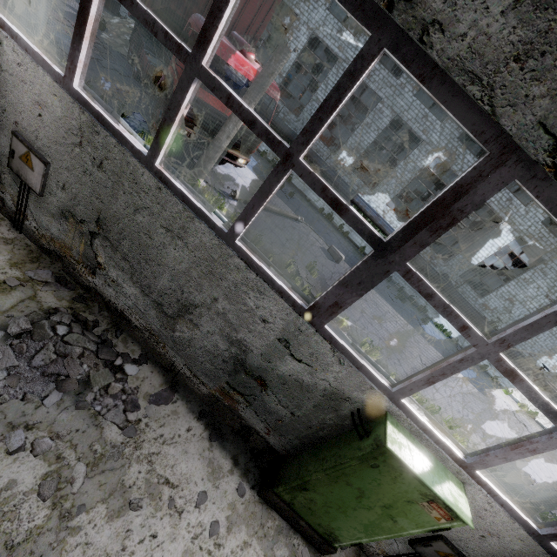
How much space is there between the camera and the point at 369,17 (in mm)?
2156

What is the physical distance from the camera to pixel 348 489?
3.58 metres

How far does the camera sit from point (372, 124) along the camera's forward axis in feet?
73.2

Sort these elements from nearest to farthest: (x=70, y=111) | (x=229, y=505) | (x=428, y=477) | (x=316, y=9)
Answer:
(x=428, y=477)
(x=70, y=111)
(x=229, y=505)
(x=316, y=9)

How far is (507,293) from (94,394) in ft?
97.1

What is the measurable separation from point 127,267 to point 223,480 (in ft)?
11.3

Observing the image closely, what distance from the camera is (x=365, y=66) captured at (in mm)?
2281

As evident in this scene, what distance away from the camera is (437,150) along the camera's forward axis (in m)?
21.5

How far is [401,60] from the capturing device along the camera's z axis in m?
2.19

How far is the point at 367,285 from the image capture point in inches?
117

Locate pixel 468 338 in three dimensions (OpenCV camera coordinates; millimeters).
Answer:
(1939, 617, 2840)

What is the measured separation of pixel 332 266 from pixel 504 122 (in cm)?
1041

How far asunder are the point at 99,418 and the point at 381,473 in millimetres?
3633

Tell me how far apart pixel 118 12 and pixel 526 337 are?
23728mm

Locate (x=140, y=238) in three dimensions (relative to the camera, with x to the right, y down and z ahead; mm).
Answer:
(-1865, -547, 3766)

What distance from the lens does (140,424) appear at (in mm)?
3939

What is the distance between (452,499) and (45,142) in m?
6.68

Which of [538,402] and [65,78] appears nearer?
[538,402]

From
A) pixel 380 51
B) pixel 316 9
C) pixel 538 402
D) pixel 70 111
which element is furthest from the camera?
pixel 316 9

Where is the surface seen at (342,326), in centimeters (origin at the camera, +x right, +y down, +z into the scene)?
(214, 161, 930)

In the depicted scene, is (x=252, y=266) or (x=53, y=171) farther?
(x=53, y=171)

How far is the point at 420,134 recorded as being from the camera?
846 inches

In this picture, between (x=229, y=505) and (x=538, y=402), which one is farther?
(x=229, y=505)
